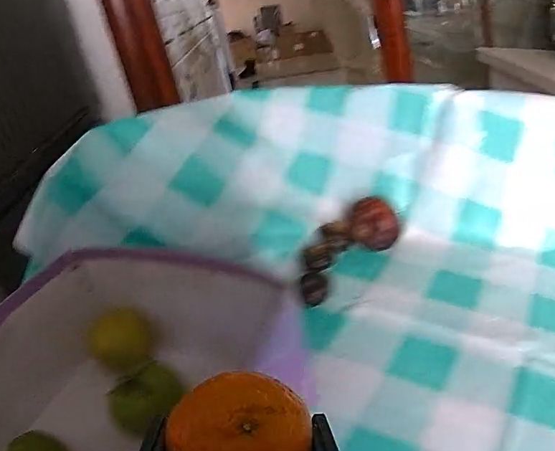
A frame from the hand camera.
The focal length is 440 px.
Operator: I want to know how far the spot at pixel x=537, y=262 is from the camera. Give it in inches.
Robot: 18.0 inches
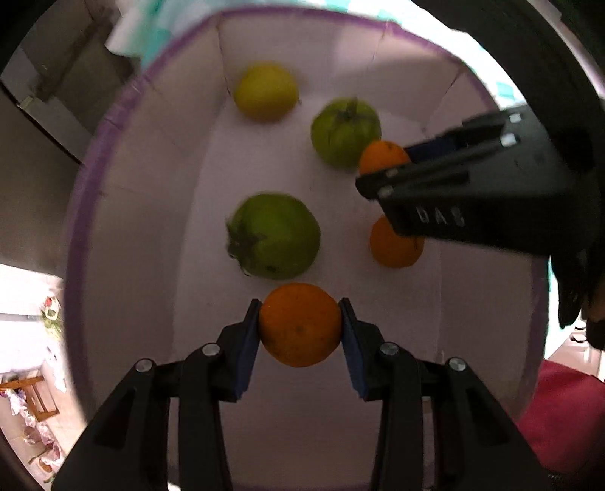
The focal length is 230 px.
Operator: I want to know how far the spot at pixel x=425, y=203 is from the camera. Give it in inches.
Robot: 2.7 inches
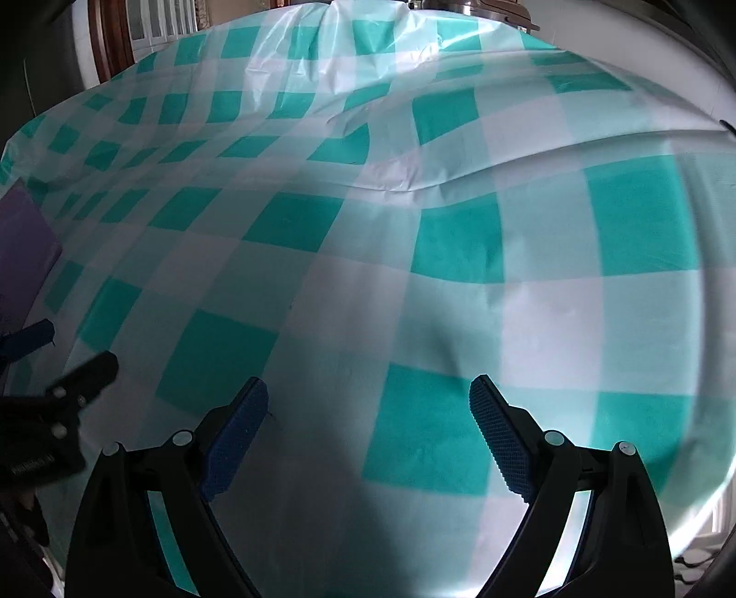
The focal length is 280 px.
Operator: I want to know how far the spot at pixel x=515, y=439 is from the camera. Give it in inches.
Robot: 2.8 inches
